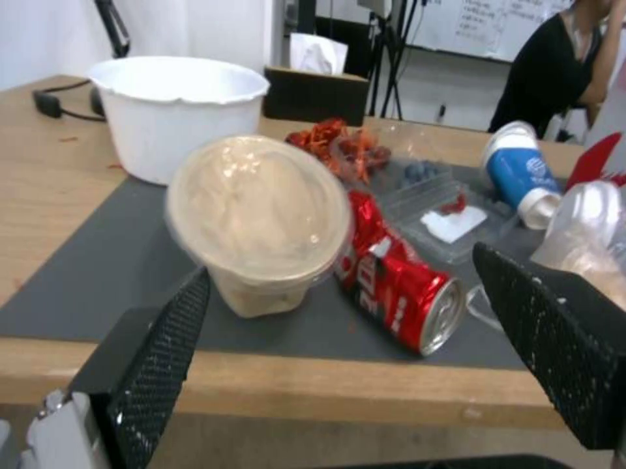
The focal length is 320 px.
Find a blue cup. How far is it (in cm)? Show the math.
Location: (518, 172)
Edges: (496, 190), (547, 167)
Size in the image = sqrt((547 - 496)^2 + (190 - 167)^2) = 56 px
Real size ≈ 8.0 cm
Distance from the camera = focal length * real size / size in the image = 320 * 8.0 / 56 = 45.7 cm
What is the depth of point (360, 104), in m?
0.70
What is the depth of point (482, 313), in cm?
29.6
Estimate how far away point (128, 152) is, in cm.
38.6
